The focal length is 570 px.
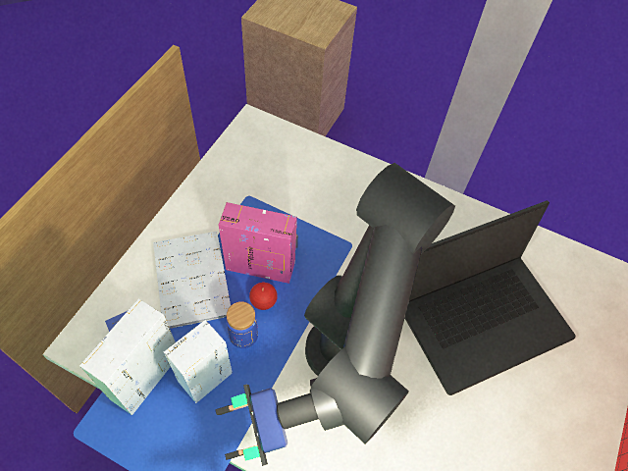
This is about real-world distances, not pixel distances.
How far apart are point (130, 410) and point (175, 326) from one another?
20.5 centimetres

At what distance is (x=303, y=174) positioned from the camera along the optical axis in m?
1.51

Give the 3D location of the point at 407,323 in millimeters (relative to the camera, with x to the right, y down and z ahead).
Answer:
(215, 201, 1297)

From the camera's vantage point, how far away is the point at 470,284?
1350 mm

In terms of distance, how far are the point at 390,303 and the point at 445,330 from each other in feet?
1.48

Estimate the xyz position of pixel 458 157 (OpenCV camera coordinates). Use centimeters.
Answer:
(59.0, -31.8, 230.7)

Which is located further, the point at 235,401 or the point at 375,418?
the point at 235,401

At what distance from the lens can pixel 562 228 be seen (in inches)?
98.50

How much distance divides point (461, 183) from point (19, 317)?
5.714 ft

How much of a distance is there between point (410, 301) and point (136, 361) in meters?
0.62

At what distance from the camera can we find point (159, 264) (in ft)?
4.38

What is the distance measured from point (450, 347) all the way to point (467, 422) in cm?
16.1

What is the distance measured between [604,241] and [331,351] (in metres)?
1.82

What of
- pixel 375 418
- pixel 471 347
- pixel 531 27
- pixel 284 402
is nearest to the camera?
pixel 375 418

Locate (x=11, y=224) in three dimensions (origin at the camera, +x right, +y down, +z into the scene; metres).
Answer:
(-0.688, -0.026, 1.286)

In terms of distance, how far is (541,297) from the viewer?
1340mm

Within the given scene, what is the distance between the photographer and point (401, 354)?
1.26 metres

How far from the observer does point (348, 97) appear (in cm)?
286.3

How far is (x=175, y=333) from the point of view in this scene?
4.134ft

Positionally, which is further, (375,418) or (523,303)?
(523,303)

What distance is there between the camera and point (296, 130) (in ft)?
5.23

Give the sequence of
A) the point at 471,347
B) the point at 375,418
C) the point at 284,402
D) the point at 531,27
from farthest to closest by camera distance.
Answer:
the point at 531,27 → the point at 471,347 → the point at 284,402 → the point at 375,418
